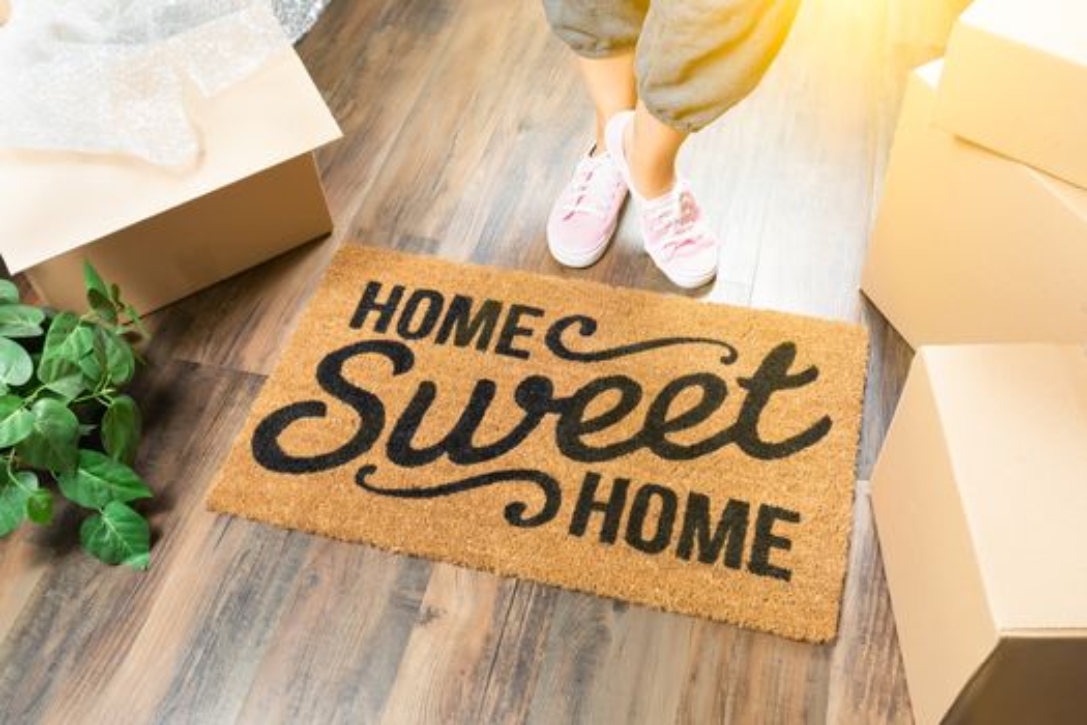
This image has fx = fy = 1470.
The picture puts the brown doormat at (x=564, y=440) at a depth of 1.69 metres.
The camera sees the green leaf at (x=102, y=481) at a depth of 1.60 metres.
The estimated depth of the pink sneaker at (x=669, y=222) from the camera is 1.85 metres.
